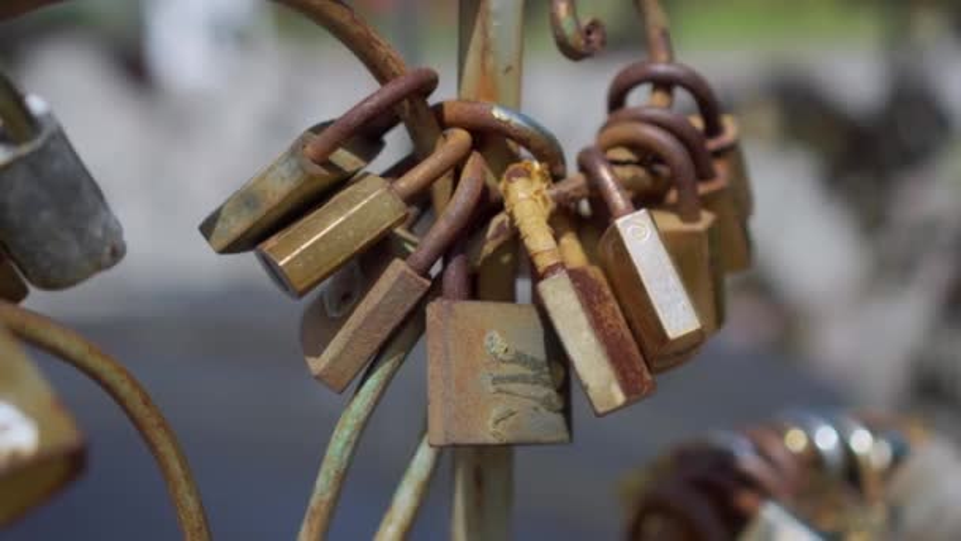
need width of the hanging lock at pixel (490, 363)
No need to be exact. Reply in plain English.
The hanging lock at pixel (490, 363): about 33 mm.
Is it the hanging lock at pixel (490, 363) or the padlock shackle at pixel (372, 113) that's larger? Reply in plain English.
It's the hanging lock.
i need the depth for the brass padlock at pixel (574, 301)
No need to be exact. Reply in plain English.
Looks like 514 mm.
Can you estimate how far the padlock at pixel (394, 293) is from the hanging lock at pixel (490, 363)? No need to be exact. Reply in plain English.
Approximately 30 mm.
